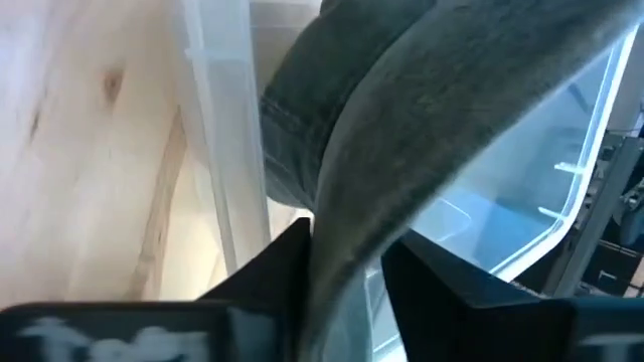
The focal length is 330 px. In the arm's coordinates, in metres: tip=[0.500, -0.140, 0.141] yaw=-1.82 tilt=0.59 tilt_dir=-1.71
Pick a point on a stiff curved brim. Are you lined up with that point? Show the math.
Stiff curved brim: pixel (347, 201)
Spot straight below the gripper: (218, 156)
Error right in the picture ≈ -0.013 m, ignoring height (the point only appears right of the landing spot because of the viewpoint)
Error up in the picture ≈ 0.019 m, ignoring height (the point only appears below the landing spot because of the viewpoint)
Picture right, in the arm's axes = (cos(yaw), sin(yaw)) = (cos(-1.82), sin(-1.82)) = (-0.247, -0.969)
Picture up, in the arm's axes = (-sin(yaw), cos(yaw)) = (0.969, -0.247)
Move = error right × picture right + error up × picture up = -0.013 × (-0.247, -0.969) + 0.019 × (0.969, -0.247) = (0.022, 0.008) m
Target = tip + move = (0.500, -0.140) + (0.022, 0.008) = (0.522, -0.132) m
Distance to move = √(0.022² + 0.008²) = 0.023 m
Lined up (within 0.02 m)? 0.023 ≥ 0.02, so no
